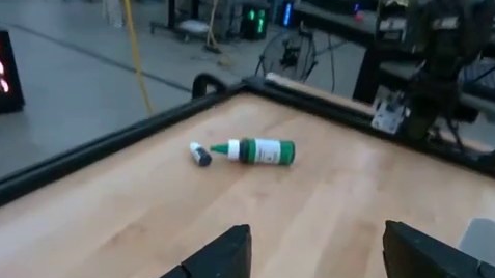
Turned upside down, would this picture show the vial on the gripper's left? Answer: no
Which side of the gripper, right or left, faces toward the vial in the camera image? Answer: left
